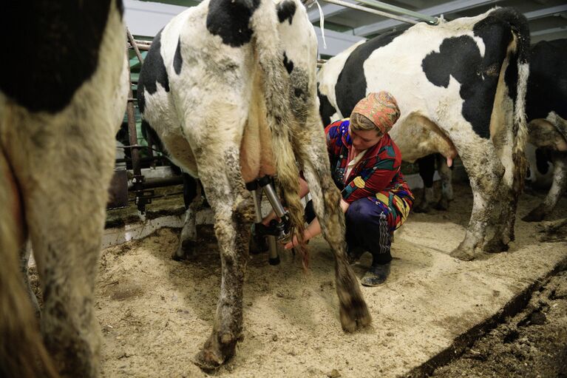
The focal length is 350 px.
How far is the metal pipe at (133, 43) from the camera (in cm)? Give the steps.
Edge pixels: (126, 30), (142, 63)
True span ≈ 31.4 cm
Span in the image = √((142 − 126)² + (63 − 30)²) = 37 px
Depth = focal length × true span ÷ span in the image = 350 × 31.4 ÷ 37 = 297.0 cm
